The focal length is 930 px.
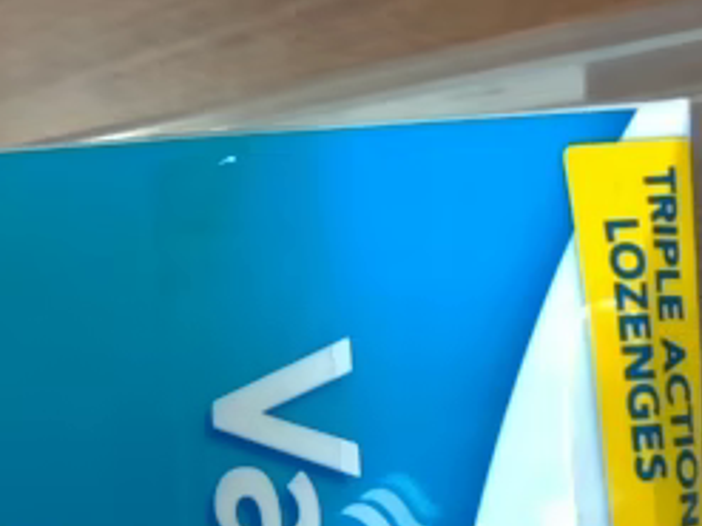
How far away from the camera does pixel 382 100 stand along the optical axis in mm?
233

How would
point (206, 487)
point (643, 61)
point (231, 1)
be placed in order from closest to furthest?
1. point (206, 487)
2. point (643, 61)
3. point (231, 1)

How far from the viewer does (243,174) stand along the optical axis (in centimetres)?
7.2

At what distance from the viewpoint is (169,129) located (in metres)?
0.253

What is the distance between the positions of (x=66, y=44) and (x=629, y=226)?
226 mm

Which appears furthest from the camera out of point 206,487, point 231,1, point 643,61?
point 231,1

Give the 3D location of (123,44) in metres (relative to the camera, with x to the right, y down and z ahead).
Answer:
(-0.065, -0.062, 0.258)

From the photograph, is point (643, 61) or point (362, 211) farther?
point (643, 61)

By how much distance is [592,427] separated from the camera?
0.072 metres

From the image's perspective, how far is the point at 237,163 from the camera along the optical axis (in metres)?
0.072

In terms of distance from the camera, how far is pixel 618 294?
0.073 metres

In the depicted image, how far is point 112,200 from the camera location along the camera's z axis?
0.071 metres

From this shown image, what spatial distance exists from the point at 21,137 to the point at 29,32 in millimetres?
32

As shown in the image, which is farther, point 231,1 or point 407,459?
point 231,1

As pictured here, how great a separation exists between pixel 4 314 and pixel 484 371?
0.037m

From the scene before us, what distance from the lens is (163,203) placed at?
71 mm

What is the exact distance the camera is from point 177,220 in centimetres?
7.1

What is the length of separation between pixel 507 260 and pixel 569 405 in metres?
0.012

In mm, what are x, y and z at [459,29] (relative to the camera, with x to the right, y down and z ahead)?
(26, -57, 227)

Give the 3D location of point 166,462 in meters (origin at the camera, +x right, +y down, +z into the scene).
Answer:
(-0.014, 0.015, 0.069)

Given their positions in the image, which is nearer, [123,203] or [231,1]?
[123,203]

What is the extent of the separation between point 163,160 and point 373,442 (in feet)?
0.089
